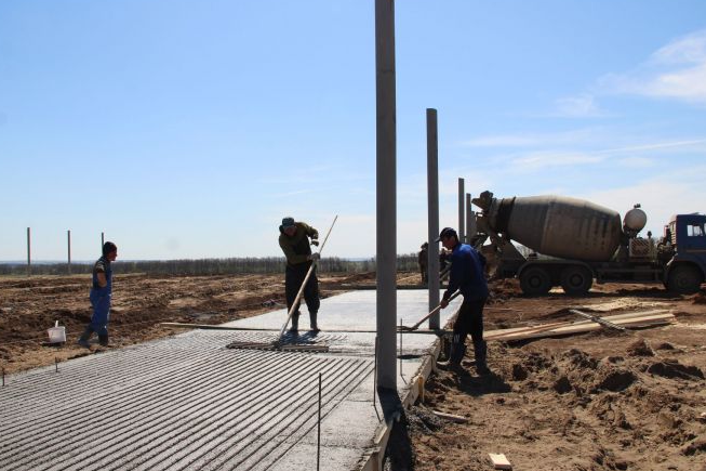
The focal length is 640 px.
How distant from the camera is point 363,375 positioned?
5689 mm

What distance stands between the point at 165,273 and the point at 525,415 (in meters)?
41.2

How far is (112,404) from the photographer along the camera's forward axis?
15.3 feet

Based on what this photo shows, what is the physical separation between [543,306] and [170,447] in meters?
11.9

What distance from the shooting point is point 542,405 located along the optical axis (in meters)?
6.03

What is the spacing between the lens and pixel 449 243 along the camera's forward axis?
23.2 ft

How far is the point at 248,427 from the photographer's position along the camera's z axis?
13.5 ft

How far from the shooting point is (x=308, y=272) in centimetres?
847

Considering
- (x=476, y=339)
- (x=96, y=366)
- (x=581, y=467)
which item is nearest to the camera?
(x=581, y=467)

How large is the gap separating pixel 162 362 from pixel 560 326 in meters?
6.24

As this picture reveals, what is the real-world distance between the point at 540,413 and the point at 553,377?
1283 millimetres

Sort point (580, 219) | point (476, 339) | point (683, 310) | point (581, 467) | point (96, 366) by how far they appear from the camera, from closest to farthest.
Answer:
1. point (581, 467)
2. point (96, 366)
3. point (476, 339)
4. point (683, 310)
5. point (580, 219)

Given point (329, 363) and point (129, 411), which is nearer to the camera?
point (129, 411)

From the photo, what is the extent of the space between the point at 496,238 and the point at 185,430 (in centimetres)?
1490

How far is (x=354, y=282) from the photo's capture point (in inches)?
1027

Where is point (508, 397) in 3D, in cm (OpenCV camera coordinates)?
(153, 159, 629)

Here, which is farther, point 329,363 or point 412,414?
point 329,363

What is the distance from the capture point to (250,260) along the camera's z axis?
44.5 metres

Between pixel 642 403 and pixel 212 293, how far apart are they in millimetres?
17194

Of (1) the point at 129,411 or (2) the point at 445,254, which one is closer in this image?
(1) the point at 129,411

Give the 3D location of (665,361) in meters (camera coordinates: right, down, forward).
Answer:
(3.30, 1.33, 6.81)

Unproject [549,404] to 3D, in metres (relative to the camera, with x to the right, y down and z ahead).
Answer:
(1.86, 1.60, 6.06)

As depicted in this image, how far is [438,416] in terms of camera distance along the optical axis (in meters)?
5.22
